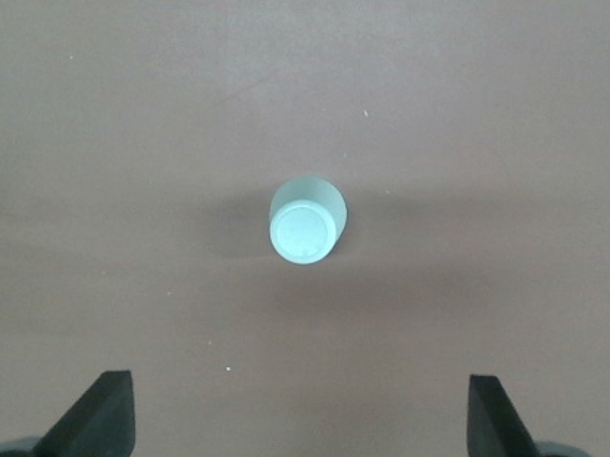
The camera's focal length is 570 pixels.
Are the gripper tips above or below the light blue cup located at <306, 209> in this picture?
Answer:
below
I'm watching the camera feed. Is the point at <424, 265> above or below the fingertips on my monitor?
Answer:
above
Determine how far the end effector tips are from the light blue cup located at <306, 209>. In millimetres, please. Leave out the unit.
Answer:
316
